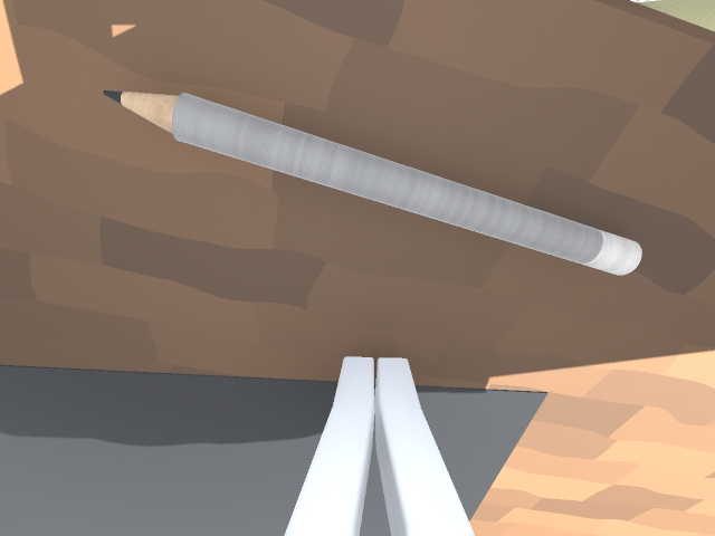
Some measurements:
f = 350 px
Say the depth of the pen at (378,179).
~6.9 centimeters

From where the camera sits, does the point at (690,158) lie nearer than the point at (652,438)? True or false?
true

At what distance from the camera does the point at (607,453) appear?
~14.4 centimeters

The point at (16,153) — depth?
~7.5 centimeters

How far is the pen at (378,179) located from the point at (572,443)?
~13.9 centimeters

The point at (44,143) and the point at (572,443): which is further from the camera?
the point at (572,443)

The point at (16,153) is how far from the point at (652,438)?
~21.9 centimeters

